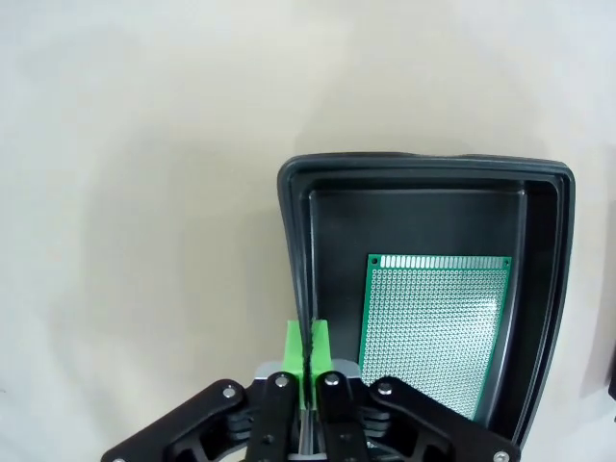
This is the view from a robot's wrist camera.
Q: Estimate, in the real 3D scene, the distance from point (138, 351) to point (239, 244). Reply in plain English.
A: Around 3.4 in.
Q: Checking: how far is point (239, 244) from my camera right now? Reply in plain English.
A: Somewhere near 6.3 in.
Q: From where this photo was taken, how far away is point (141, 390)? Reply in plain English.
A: The camera is 6.8 in from point (141, 390).
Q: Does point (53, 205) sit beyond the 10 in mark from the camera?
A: No.
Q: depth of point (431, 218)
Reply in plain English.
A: That's 5.9 in.
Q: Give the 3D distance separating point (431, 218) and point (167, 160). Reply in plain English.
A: Somewhere around 4.9 in.
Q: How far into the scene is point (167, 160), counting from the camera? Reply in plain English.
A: I'd say 6.0 in.
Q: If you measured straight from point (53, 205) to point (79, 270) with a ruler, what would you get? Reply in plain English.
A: approx 1.5 in
